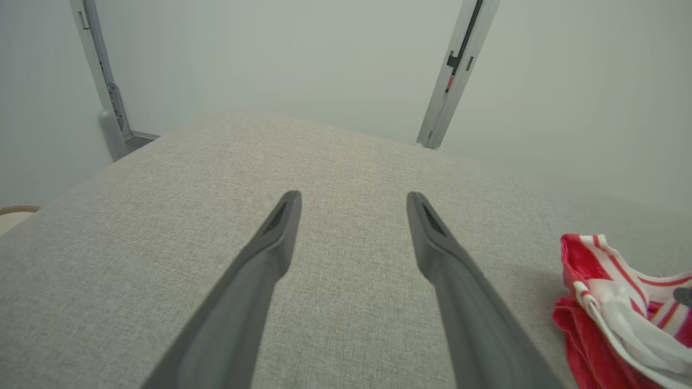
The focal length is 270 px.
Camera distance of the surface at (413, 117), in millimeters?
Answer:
786 mm.
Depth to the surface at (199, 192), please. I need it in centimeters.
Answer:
28.7 cm.
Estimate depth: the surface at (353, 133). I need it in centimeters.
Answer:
48.7 cm.
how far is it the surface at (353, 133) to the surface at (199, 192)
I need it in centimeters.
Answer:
28.4 cm.
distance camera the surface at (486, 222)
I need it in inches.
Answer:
12.3 in.
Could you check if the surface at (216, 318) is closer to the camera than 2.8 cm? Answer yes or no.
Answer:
No.
